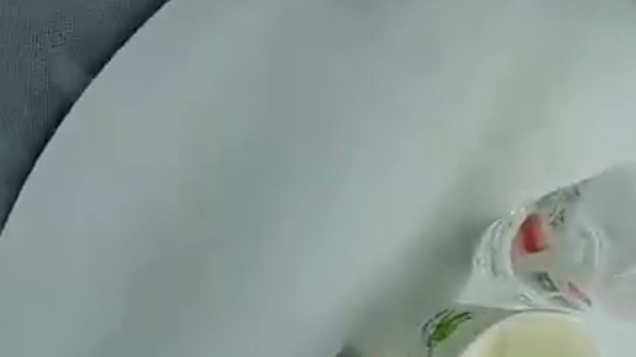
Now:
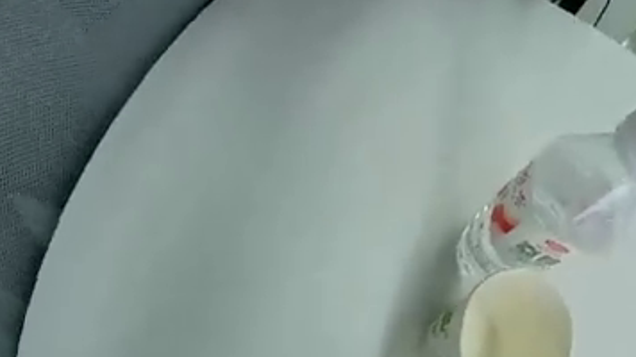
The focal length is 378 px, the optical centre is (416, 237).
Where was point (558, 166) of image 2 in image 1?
[618, 197]
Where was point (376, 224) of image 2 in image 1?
[396, 187]
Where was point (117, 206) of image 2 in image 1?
[137, 95]
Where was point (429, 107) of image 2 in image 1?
[500, 78]
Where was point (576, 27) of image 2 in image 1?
out of view
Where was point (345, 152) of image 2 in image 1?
[390, 99]
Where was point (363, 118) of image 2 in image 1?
[422, 68]
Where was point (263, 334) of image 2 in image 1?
[238, 269]
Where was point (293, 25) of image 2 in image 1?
out of view
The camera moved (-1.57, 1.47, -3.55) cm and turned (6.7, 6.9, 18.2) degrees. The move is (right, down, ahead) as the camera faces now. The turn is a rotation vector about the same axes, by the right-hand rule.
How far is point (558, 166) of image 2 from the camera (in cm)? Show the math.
In image 1: (618, 197)
Lens distortion: too large to triangulate
Depth by eye ≈ 16.0 cm
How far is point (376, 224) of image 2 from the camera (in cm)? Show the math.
In image 1: (396, 187)
Lens distortion: small
Without the rotation = (396, 187) rotated by (-6.7, -6.9, -18.2) degrees = (343, 246)
Parallax in x = 343 - 376 = -33 px
Pixels from centre = 343 - 416 = -73 px
Depth = (focal length · move right - pixels from centre · move ahead) / parallax = (378 · (-1.57) - (-73) · (-3.55)) / (-33) = (-593.46 - 259.15) / (-33) = -852.61 / (-33) = 25.8 cm
